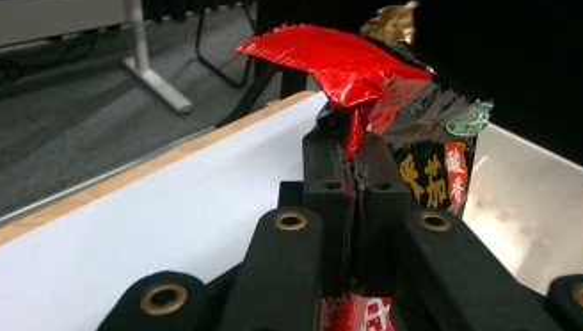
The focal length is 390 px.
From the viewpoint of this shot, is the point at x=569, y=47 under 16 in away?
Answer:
No.
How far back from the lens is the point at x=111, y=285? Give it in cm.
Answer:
Around 31.1 cm.
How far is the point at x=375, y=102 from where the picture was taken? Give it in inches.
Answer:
Around 3.7 in.
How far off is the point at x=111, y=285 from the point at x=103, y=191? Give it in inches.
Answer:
Around 4.6 in.
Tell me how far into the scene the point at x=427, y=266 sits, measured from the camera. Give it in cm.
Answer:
Around 6.4 cm.
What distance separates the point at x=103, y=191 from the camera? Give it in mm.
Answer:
Around 393 mm.
